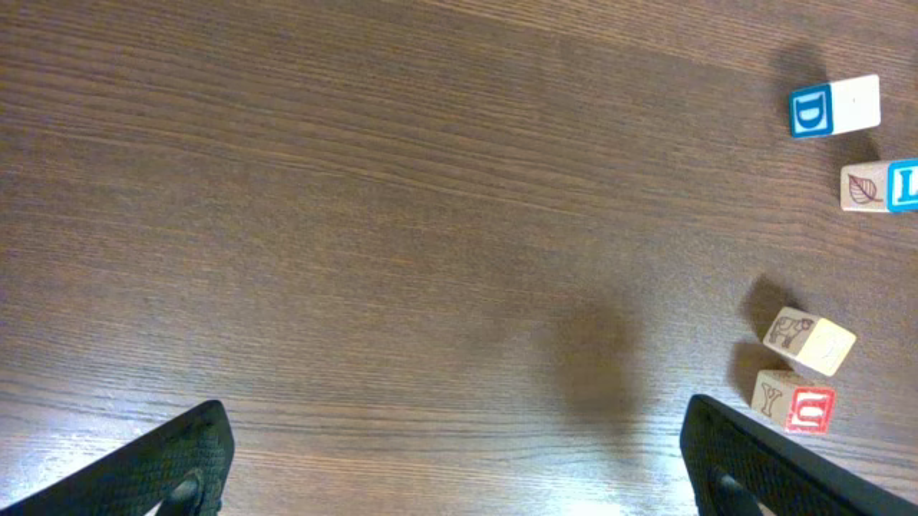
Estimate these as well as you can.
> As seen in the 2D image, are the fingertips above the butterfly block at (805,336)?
No.
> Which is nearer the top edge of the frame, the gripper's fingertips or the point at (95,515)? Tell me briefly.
The gripper's fingertips are closer to the top edge than the point at (95,515).
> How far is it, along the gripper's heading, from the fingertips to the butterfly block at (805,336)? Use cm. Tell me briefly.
Approximately 17.2 cm.
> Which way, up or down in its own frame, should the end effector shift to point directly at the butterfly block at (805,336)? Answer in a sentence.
It's down.
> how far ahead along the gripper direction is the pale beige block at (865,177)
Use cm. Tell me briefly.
Something like 21.6 cm.
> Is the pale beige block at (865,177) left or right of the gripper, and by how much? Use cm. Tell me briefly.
25.7 cm right, more or less.
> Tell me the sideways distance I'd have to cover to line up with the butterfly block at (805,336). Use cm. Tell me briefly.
Close to 22.0 cm right.
